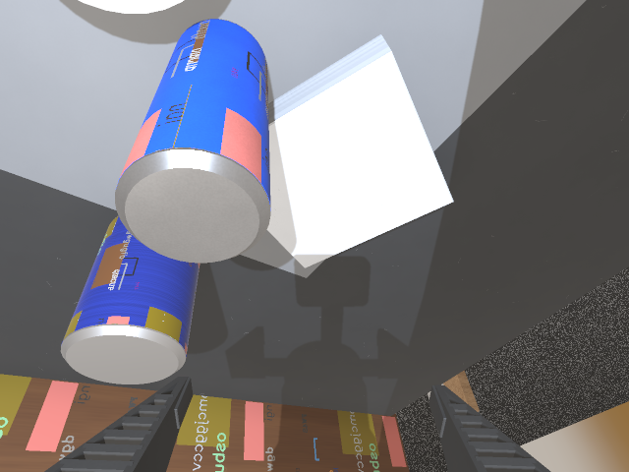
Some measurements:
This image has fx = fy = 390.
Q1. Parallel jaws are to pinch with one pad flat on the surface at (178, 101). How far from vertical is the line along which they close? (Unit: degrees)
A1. 90 degrees

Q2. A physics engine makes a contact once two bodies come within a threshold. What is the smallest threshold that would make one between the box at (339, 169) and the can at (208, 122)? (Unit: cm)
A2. 0.7 cm

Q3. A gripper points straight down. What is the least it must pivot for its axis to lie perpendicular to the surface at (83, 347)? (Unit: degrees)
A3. 0 degrees

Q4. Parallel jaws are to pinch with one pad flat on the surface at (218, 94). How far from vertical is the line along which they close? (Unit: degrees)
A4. 90 degrees

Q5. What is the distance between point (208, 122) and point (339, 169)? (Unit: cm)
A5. 13.5 cm

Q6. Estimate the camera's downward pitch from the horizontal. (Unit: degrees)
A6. 44 degrees

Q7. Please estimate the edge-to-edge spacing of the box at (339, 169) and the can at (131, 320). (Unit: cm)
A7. 5.8 cm

